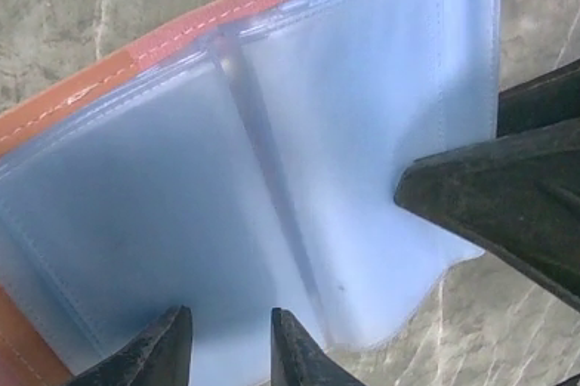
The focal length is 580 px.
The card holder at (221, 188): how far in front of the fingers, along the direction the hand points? 1.8 centimetres along the approach axis.
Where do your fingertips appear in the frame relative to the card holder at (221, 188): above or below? In the frame, the fingertips are below the card holder at (221, 188).
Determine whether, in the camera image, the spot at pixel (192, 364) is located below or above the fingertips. The spot at pixel (192, 364) appears below the fingertips in the camera image.
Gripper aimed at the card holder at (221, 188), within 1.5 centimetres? no
